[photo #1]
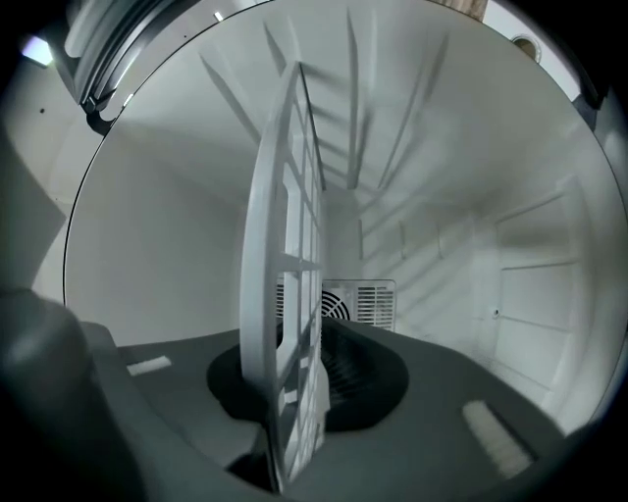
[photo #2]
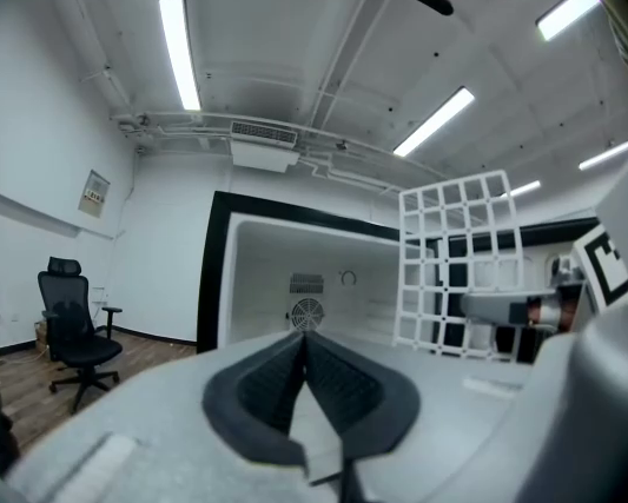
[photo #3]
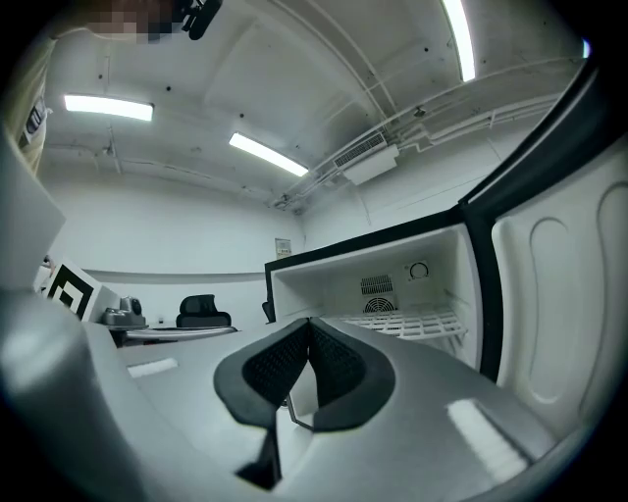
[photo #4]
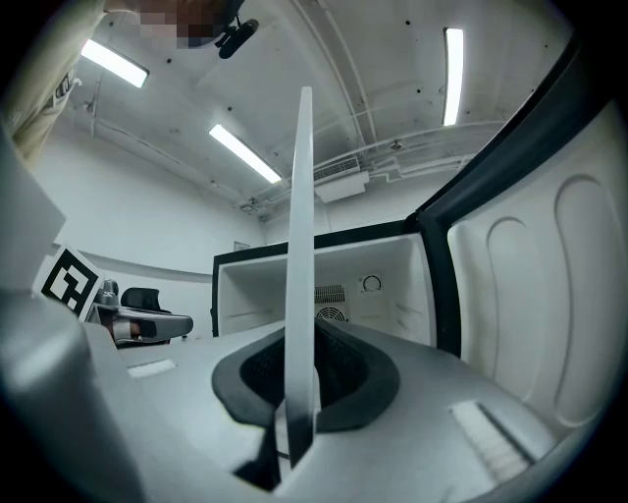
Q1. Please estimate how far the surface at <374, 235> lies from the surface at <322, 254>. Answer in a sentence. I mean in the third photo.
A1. The distance separating the surface at <374, 235> and the surface at <322, 254> is roughly 10.0 cm.

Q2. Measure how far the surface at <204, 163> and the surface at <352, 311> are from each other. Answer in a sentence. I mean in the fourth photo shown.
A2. The actual distance between the surface at <204, 163> and the surface at <352, 311> is close to 321.7 cm.

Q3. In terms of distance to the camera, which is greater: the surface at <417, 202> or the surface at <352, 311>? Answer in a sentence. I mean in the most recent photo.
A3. Out of the surface at <417, 202> and the surface at <352, 311>, the one further from the camera is the surface at <417, 202>.

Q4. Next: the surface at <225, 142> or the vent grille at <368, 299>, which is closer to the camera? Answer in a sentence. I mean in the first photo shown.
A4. The surface at <225, 142> and the vent grille at <368, 299> differ in depth, and the closer of them is the surface at <225, 142>.

